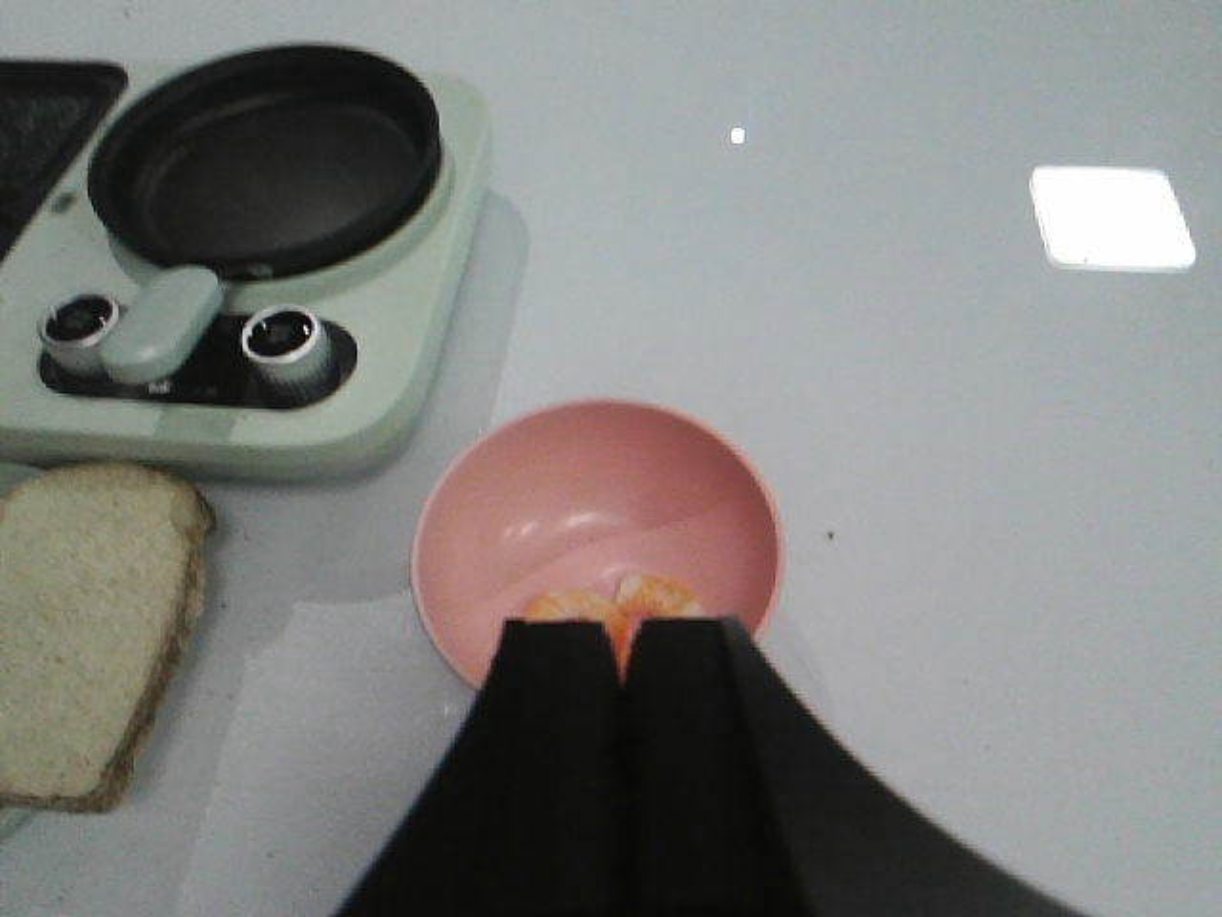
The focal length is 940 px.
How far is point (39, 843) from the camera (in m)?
0.35
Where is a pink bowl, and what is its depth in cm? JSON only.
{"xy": [583, 495], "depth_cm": 39.7}
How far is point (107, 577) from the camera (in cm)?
37.2
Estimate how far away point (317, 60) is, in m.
0.50
